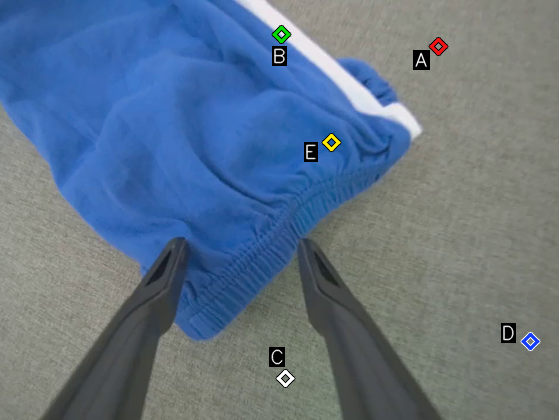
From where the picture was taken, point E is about 0.12 meters away.
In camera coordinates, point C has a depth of 0.13 meters.
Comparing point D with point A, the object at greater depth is point A.
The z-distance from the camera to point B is 0.14 meters.
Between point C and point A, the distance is 0.19 meters.
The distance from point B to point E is 0.07 meters.
